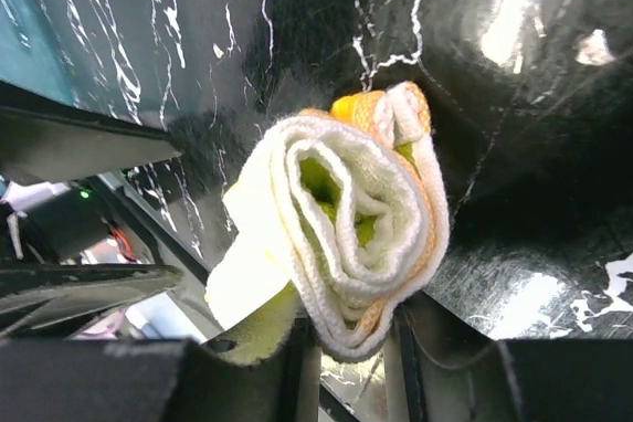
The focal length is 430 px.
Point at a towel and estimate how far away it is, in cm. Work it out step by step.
Location: (337, 199)
Opposite edges: (309, 313), (373, 92)
Span in pixels = √((373 - 309)² + (313 - 92)²) = 230 px
True span ≈ 5.6 cm
Depth = focal length · true span / span in pixels = 430 · 5.6 / 230 = 10.5 cm
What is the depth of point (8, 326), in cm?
14.2
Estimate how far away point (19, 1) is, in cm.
30.5
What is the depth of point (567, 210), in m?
0.102
